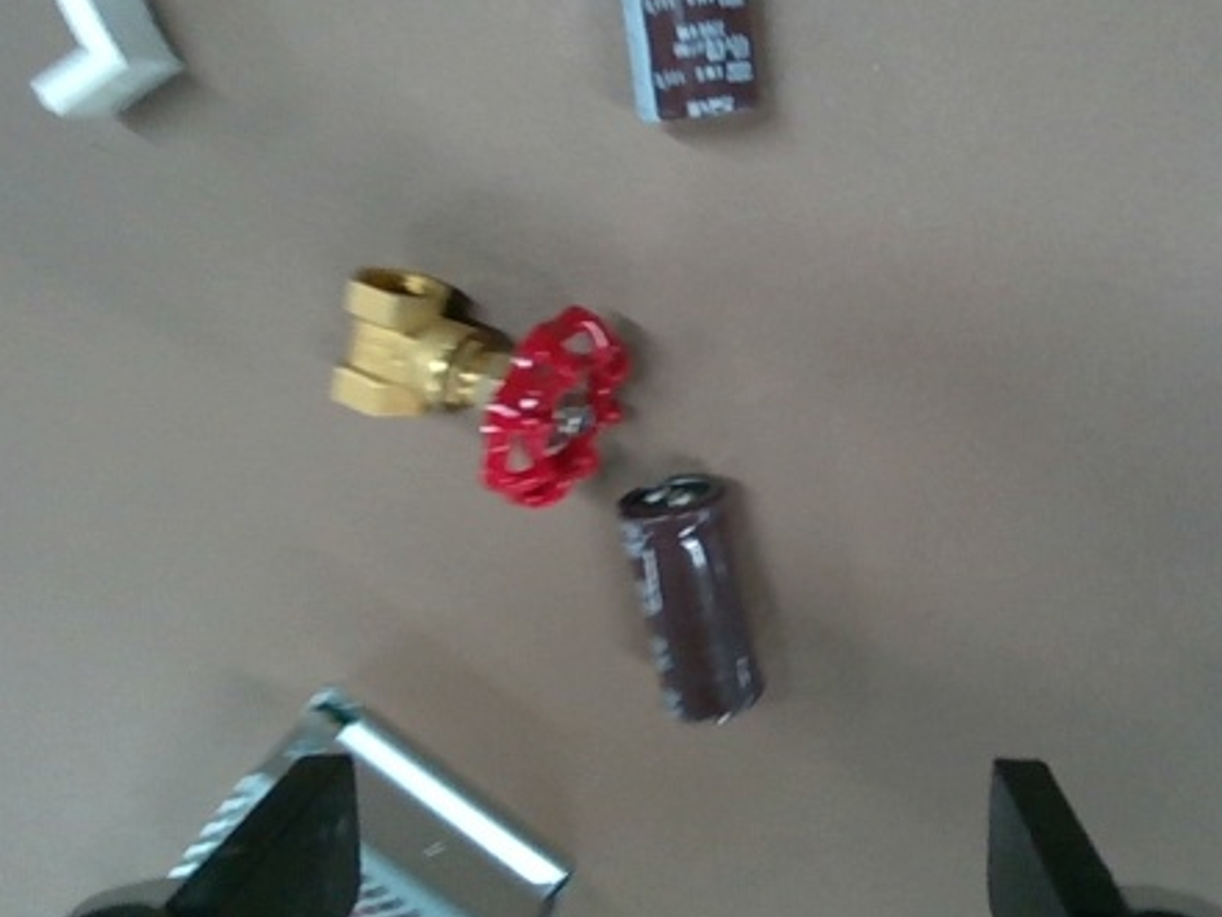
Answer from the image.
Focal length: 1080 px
the red handwheel distance from lens - 25.2 cm
breadth of the dark brown cylindrical electrolytic capacitor at 671,522 - 2.6 cm
object length the red handwheel - 4.8 cm
approx. length of the dark brown cylindrical electrolytic capacitor at 671,522 - 6.6 cm
the red handwheel at 550,411 to the dark brown cylindrical electrolytic capacitor at 671,522 dist - 4.6 cm
